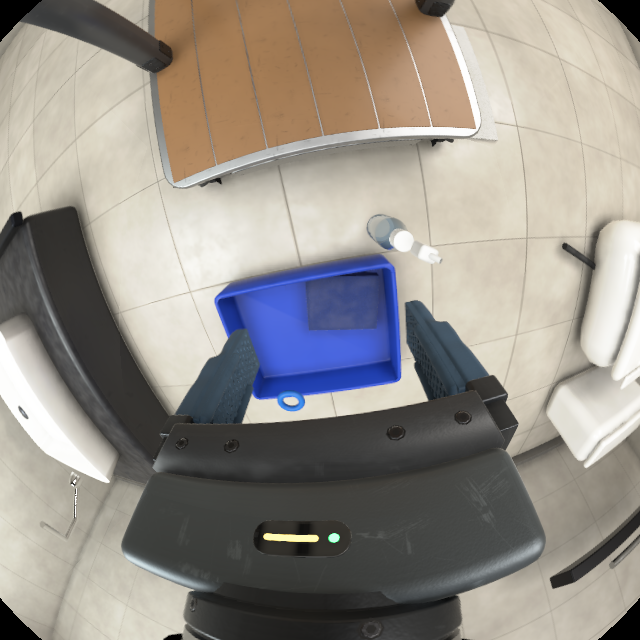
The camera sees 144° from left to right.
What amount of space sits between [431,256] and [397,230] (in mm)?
97

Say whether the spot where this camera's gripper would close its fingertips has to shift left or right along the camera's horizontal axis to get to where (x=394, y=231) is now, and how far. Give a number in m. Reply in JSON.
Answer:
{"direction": "right", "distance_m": 0.109}

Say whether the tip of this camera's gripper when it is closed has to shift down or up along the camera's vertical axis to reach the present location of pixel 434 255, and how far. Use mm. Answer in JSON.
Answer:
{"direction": "up", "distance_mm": 87}

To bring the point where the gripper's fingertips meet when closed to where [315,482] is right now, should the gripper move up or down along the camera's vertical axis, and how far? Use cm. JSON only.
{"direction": "down", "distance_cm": 2.7}

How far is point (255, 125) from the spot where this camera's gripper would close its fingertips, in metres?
0.373

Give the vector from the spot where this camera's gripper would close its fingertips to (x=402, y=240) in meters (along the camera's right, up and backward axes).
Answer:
(0.116, 0.126, -0.195)

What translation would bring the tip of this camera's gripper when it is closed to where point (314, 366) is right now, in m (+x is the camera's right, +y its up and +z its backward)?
(-0.019, -0.116, -0.528)

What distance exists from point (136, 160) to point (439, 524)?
77.2 cm

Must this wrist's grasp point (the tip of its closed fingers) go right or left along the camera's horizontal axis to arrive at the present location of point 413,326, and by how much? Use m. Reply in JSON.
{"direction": "right", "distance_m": 0.044}

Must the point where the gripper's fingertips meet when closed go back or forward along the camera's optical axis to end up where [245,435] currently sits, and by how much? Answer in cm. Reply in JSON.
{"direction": "back", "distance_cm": 8.9}

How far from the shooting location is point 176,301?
24.16 inches

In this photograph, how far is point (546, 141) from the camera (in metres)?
0.363

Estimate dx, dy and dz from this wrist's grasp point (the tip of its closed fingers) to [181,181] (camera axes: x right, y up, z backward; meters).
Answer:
(-0.247, 0.252, -0.203)

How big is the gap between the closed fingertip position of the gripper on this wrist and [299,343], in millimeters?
503

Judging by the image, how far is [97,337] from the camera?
55.3 cm

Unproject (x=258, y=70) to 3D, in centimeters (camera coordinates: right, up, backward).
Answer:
(-10.0, 40.7, -26.6)

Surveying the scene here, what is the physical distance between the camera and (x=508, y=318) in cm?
60.2

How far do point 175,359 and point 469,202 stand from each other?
0.916 m

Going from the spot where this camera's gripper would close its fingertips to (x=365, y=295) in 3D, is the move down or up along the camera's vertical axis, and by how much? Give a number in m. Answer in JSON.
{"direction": "up", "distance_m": 0.063}

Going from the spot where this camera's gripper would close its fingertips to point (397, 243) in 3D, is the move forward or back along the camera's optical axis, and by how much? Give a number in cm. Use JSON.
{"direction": "forward", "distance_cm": 19.8}
